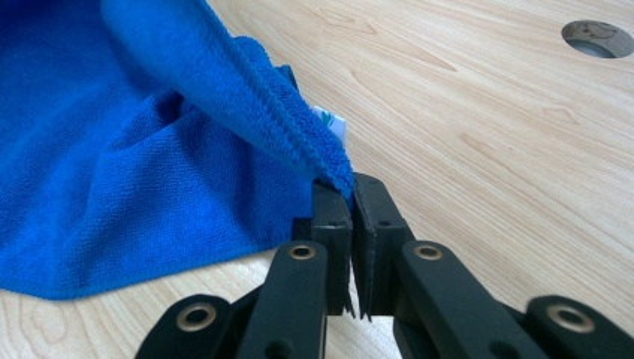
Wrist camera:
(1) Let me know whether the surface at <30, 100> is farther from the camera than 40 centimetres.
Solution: no
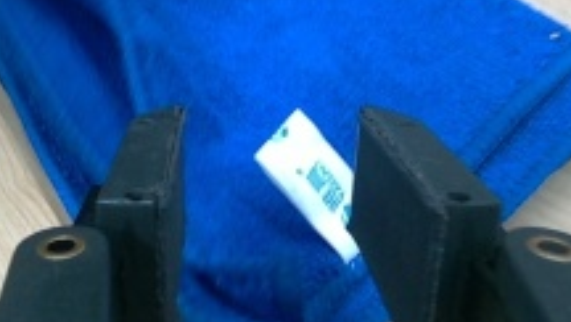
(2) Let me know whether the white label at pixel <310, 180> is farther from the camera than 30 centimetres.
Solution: no
